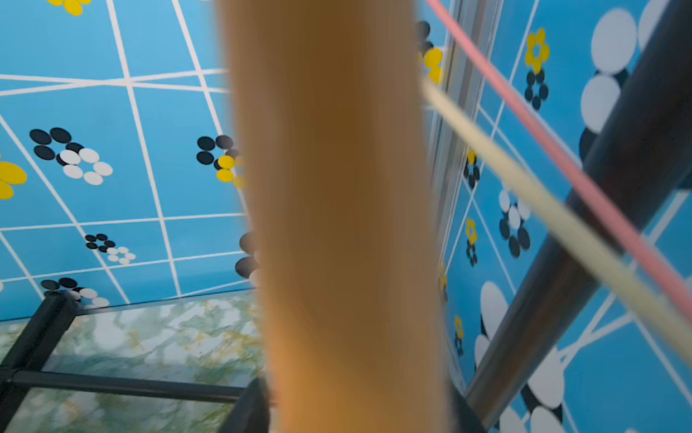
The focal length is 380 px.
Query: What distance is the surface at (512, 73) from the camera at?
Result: About 34.4 centimetres
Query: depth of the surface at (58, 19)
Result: About 32.6 centimetres
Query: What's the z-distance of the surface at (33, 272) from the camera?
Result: About 55.4 centimetres
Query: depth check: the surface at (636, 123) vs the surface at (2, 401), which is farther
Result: The surface at (2, 401)
